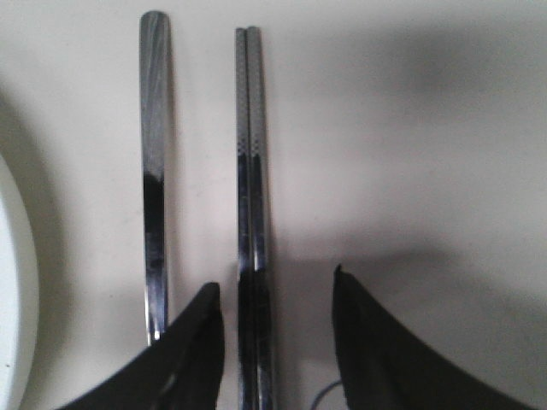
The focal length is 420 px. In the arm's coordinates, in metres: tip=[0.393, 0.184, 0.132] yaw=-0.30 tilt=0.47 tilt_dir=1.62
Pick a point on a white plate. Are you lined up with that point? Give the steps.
White plate: at (18, 256)
Where the gripper would land: (288, 301)
Gap right in the image ≈ -0.078 m
Gap up in the image ≈ 0.016 m
Image right, in the arm's axes = (cos(yaw), sin(yaw)) = (cos(-0.30), sin(-0.30)) = (0.955, -0.296)
Image up, in the arm's axes = (-sin(yaw), cos(yaw)) = (0.296, 0.955)
Move = gap right × image right + gap up × image up = -0.078 × (0.955, -0.296) + 0.016 × (0.296, 0.955) = (-0.070, 0.038) m
New position = tip + move = (0.393, 0.184) + (-0.070, 0.038) = (0.323, 0.222) m
Length of the move = √((-0.070)² + 0.038²) = 0.080 m
Lined up (within 0.02 m)? 0.080 ≥ 0.02, so no
